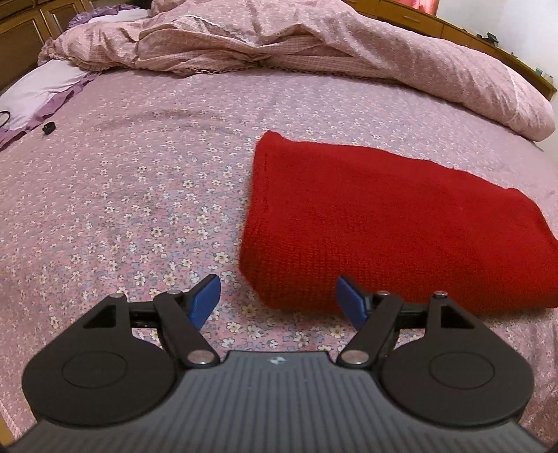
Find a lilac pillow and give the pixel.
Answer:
(38,91)

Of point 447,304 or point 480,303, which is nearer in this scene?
point 447,304

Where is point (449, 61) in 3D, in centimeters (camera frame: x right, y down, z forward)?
(44.1, -40.8, 47.3)

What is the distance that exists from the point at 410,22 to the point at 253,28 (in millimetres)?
1997

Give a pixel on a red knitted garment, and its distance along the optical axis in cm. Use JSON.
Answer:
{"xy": [390, 223], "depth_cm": 20.8}

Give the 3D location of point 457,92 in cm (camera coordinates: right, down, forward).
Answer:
(47.6, -34.0, 51.6)

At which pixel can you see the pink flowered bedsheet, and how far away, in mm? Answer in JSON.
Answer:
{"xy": [139, 194], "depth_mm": 254}

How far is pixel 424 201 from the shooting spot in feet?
0.763

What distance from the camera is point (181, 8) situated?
0.611m

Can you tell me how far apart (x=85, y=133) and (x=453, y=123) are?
29.48 inches

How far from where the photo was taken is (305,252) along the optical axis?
17.7cm

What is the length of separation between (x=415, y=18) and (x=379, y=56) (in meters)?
1.884

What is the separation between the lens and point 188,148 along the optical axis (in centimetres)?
31.5

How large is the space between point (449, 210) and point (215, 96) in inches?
16.30

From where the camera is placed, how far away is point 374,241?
19.3 cm

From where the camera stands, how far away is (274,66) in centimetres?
53.8

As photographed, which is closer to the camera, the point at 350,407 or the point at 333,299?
the point at 350,407

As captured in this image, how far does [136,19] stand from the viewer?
0.805 metres

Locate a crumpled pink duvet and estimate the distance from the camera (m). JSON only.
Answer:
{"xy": [279, 41], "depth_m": 0.478}

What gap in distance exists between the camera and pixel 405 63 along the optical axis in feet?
1.640
